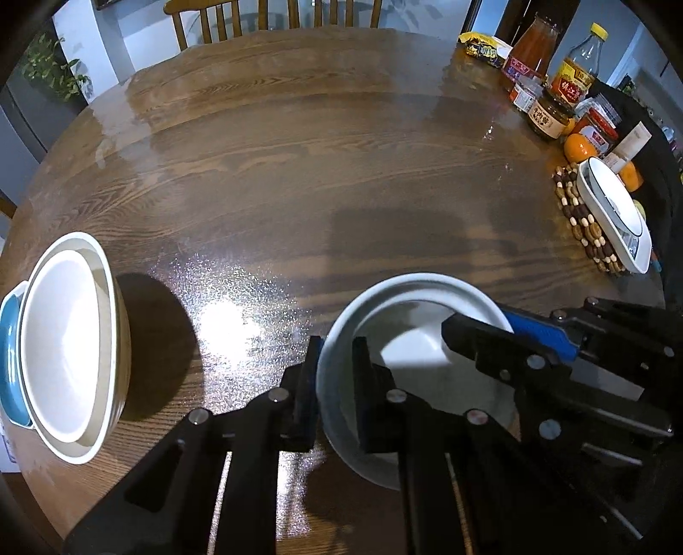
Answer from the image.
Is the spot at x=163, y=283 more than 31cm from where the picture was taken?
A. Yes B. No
B
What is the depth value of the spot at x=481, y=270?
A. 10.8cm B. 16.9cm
B
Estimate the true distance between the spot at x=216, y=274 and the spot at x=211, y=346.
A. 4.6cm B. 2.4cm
A
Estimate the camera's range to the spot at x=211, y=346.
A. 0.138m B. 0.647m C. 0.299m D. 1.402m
A
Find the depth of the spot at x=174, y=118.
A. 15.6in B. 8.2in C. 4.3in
B
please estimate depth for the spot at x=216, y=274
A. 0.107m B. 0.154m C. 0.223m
B
